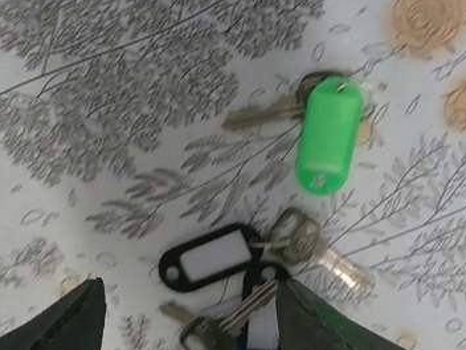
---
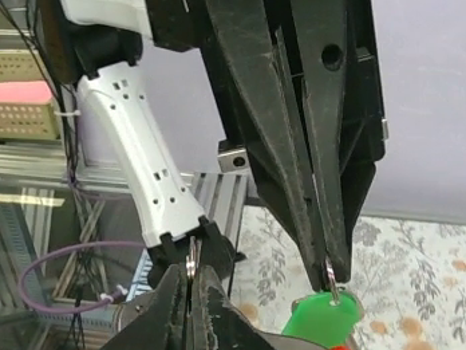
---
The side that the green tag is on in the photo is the right.
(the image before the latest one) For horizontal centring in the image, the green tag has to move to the left.
